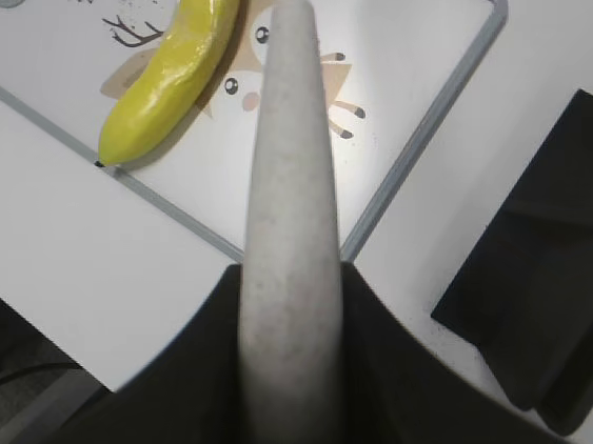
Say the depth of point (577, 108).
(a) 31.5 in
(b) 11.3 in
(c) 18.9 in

(b)

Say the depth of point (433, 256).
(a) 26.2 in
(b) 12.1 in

(b)

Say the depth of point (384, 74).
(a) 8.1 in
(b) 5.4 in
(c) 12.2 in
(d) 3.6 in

(c)

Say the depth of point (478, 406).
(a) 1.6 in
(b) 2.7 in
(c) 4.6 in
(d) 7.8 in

(b)

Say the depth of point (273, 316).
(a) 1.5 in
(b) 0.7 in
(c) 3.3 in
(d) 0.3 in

(c)

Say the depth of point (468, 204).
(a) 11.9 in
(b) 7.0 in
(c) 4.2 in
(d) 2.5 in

(a)

